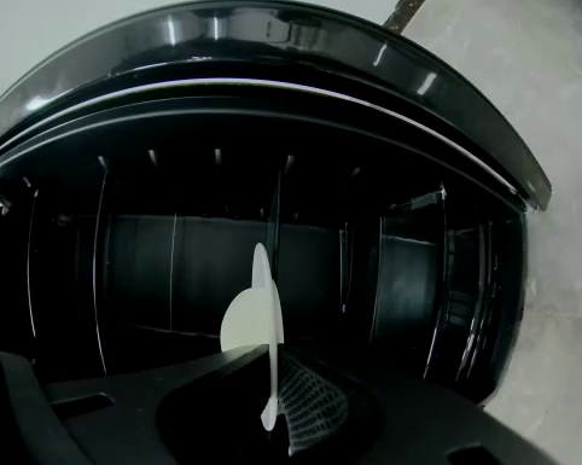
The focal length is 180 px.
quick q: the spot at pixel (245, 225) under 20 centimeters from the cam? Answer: no
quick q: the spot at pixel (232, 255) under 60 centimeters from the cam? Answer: yes
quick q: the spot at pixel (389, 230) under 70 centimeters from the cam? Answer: yes
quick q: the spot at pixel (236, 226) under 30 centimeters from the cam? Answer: no
